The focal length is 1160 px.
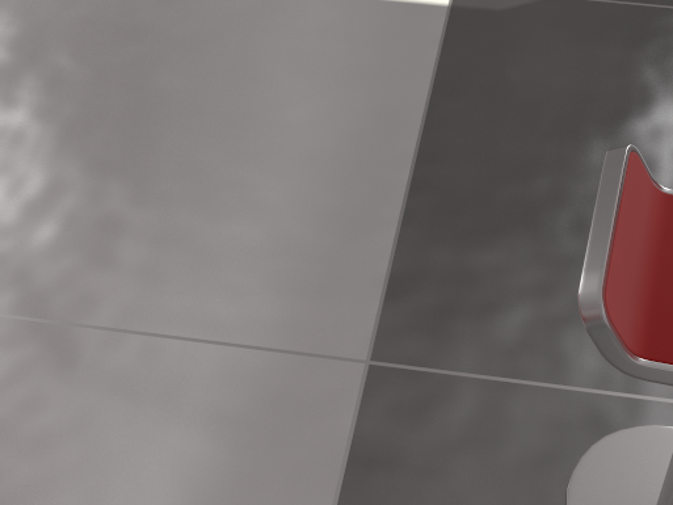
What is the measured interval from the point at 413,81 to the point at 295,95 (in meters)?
0.35

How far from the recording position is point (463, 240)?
9.74 ft

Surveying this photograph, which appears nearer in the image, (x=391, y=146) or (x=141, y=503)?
(x=141, y=503)

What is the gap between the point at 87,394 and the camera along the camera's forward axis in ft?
8.90

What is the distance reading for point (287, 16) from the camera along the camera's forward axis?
3632 mm

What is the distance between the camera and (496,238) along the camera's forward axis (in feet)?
9.74

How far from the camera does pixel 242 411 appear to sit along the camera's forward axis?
2656 mm

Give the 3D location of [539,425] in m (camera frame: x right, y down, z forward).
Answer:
(0.46, 0.39, 2.58)

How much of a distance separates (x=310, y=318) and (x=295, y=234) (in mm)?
283

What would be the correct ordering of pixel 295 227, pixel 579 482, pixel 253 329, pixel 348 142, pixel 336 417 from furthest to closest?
pixel 348 142
pixel 295 227
pixel 253 329
pixel 336 417
pixel 579 482

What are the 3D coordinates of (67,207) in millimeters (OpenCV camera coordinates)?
(-703, -116, 3119)

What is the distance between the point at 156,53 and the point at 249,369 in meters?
1.23

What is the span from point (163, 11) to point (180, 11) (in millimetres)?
53

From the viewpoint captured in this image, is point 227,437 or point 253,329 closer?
point 227,437

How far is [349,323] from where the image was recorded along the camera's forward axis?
2809 mm

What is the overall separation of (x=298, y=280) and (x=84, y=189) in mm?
670

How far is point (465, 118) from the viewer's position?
10.8 ft

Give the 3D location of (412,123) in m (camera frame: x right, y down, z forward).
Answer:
(0.21, -0.36, 3.28)

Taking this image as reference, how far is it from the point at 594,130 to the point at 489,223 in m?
0.47

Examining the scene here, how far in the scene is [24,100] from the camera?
342 cm

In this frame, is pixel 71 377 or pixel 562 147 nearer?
pixel 71 377

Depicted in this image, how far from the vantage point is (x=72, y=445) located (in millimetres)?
2621

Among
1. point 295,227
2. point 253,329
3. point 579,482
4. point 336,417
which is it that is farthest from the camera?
point 295,227
